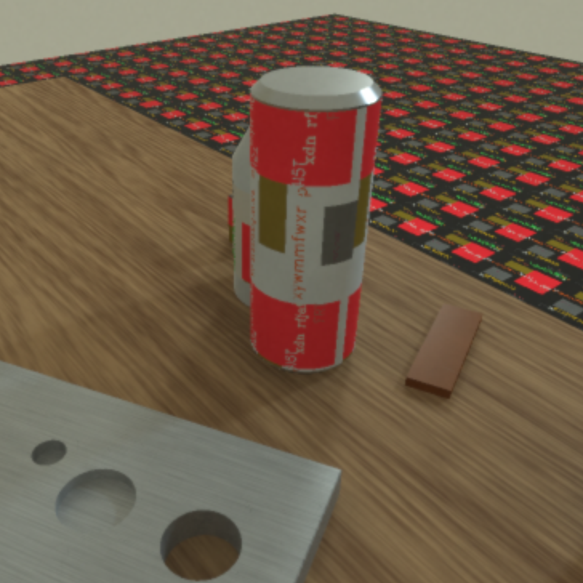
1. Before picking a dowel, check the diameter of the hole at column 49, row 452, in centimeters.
1.3
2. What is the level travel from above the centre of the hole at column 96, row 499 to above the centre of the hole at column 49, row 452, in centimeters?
3.2
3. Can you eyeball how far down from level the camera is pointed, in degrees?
32
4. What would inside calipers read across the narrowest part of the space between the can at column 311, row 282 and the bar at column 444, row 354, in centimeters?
2.9
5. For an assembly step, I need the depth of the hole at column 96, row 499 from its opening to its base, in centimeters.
0.5
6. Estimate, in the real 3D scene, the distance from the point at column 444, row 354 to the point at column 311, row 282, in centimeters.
8.5
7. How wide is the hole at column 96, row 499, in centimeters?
2.9
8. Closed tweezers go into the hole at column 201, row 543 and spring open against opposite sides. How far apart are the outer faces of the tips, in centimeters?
2.8
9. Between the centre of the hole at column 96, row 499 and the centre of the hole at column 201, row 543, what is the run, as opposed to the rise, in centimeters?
4.3
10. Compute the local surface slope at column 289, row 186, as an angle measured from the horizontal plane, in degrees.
90
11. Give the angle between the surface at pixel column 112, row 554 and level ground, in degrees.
0
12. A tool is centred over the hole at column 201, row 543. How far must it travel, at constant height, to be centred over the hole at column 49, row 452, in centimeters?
7.4
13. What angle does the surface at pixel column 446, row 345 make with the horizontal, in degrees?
0
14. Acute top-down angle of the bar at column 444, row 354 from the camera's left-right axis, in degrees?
65
